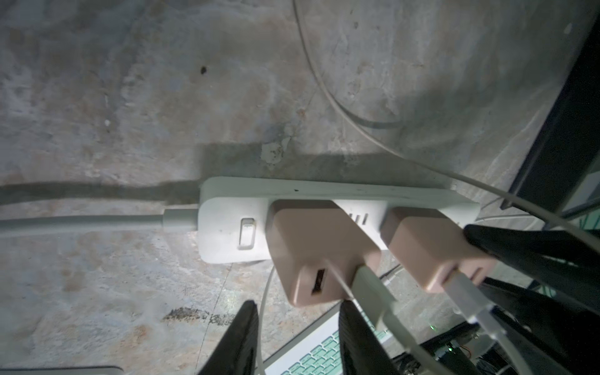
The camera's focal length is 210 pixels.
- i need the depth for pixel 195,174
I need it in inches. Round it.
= 5
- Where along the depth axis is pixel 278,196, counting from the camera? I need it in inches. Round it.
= 4
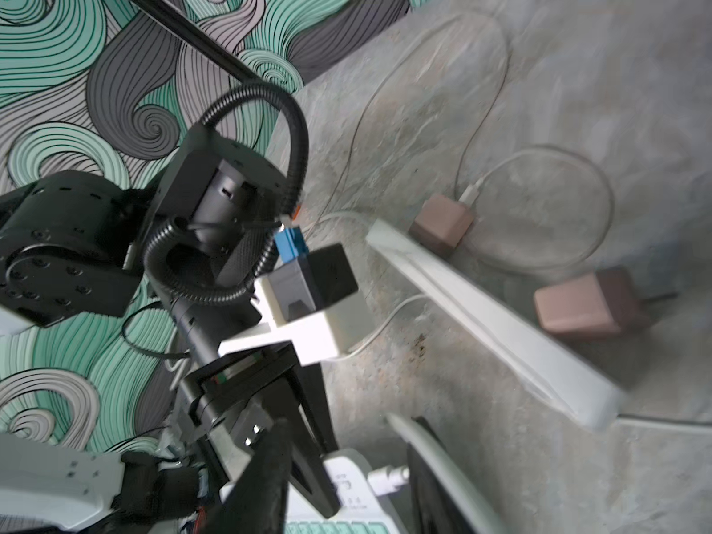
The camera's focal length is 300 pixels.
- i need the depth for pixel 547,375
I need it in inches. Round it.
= 7
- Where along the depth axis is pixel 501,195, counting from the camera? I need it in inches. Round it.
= 10
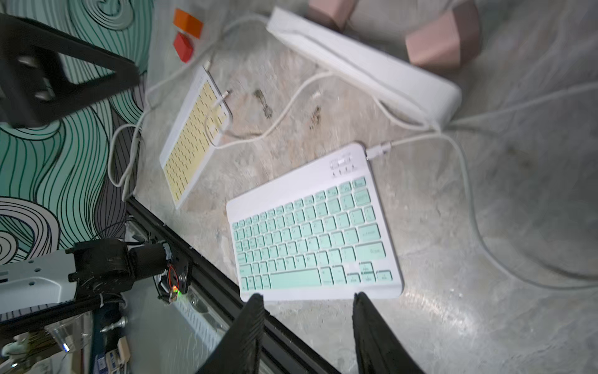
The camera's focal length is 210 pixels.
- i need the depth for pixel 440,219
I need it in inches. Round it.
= 7
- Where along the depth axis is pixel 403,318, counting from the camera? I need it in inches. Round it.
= 8
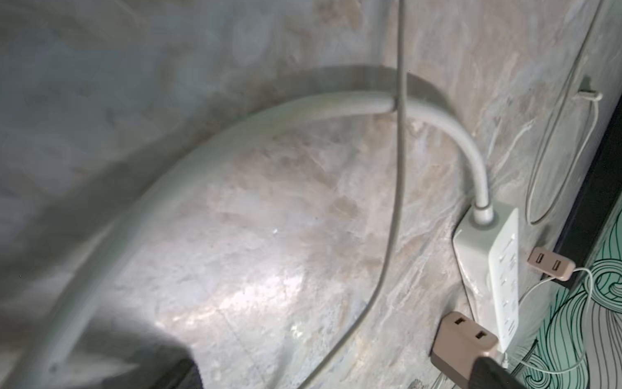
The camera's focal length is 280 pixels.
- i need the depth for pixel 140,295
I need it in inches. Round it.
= 3
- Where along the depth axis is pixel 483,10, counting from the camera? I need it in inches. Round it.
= 5
